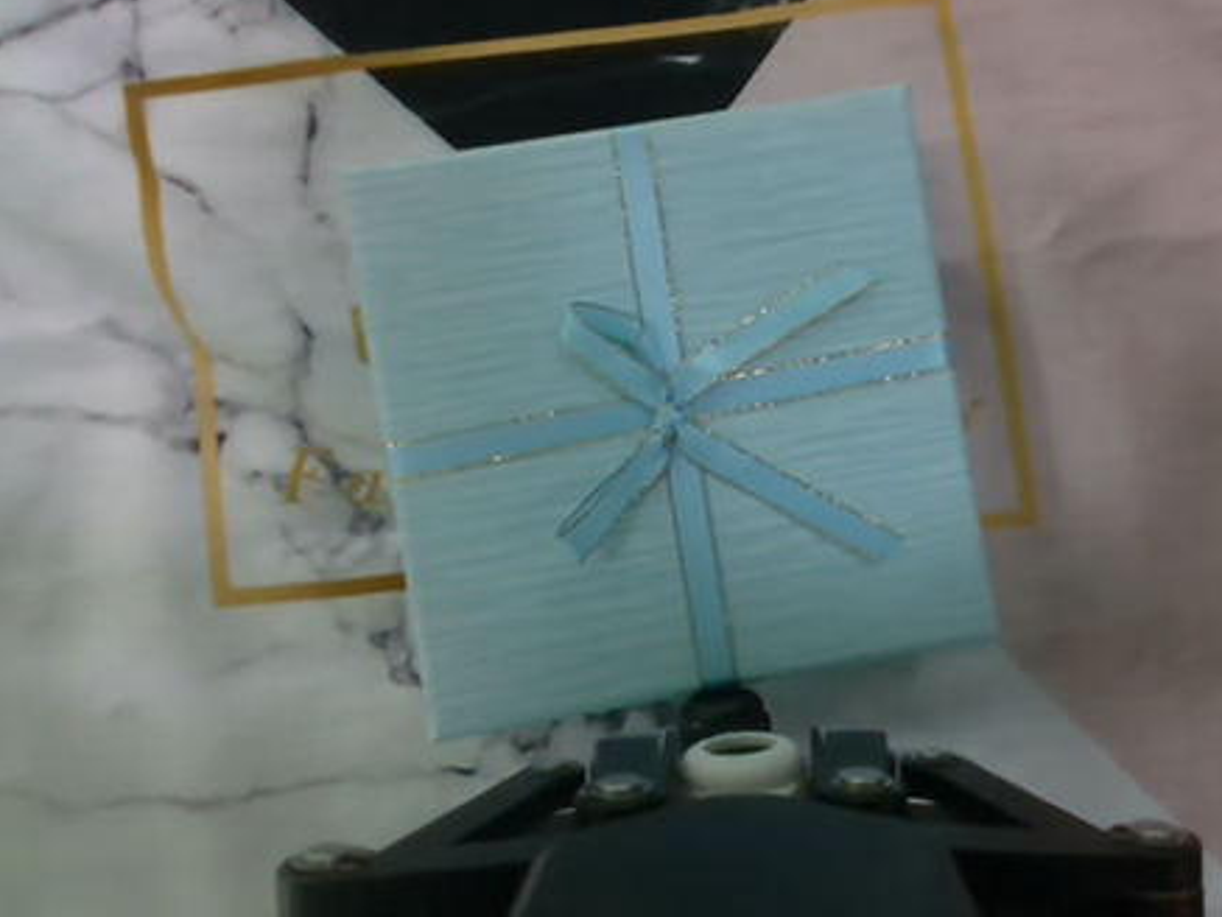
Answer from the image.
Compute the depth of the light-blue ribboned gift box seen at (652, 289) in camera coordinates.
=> 13.5 in.
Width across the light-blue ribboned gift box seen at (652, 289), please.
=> 6.1 in.
